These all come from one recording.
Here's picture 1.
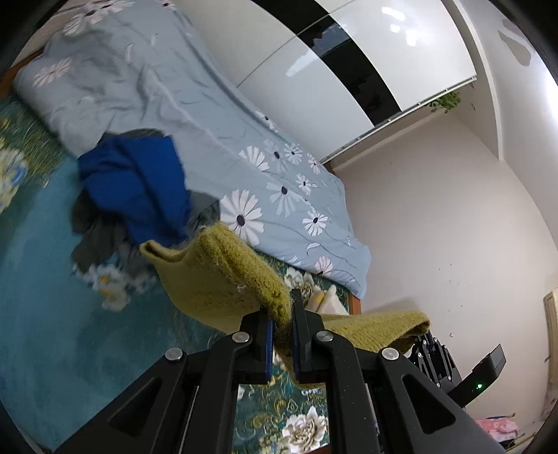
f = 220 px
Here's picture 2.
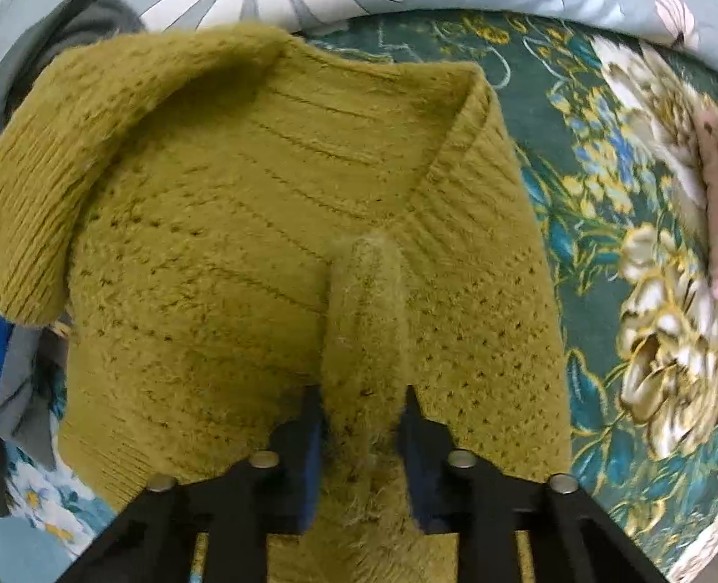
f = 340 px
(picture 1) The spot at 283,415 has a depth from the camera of 517 millimeters.
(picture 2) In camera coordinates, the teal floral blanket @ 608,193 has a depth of 169 millimeters.
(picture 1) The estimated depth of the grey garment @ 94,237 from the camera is 351 millimeters.
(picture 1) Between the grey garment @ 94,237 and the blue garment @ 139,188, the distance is 160 millimeters.
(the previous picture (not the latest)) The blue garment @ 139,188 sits 385 millimeters from the camera.
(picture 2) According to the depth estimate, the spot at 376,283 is 115 millimeters from the camera.
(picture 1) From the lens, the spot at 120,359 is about 309 millimeters away.
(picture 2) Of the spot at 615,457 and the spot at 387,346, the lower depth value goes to the spot at 387,346.
